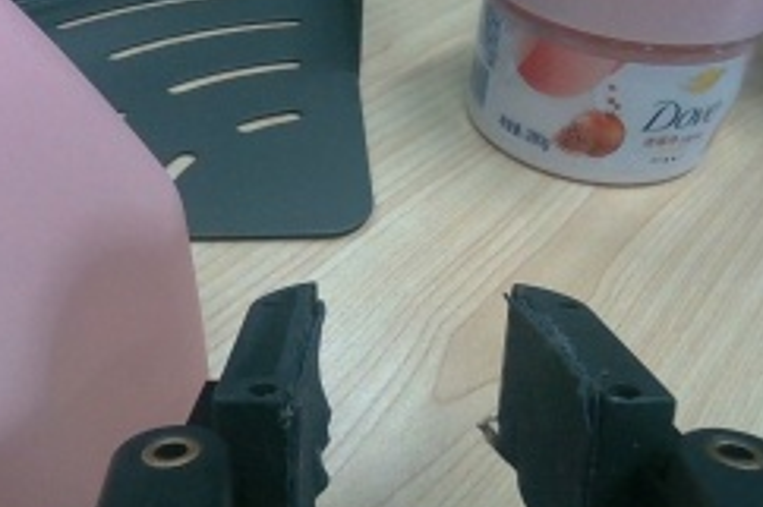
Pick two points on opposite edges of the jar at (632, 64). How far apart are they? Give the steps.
Physical size ≈ 8.8 cm
Edge pixels: (474, 64), (745, 64)
Size in the image = 745 - 474 = 271 px
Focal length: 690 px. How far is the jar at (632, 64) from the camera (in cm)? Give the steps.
Distance = focal length · physical size / size in the image = 690 · 8.8 / 271 = 22.4 cm
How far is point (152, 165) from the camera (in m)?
0.119
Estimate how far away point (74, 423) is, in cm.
10.5
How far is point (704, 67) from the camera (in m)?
0.214
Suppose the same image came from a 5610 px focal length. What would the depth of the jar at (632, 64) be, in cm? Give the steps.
Distance = focal length · physical size / size in the image = 5610 · 8.8 / 271 = 182.2 cm
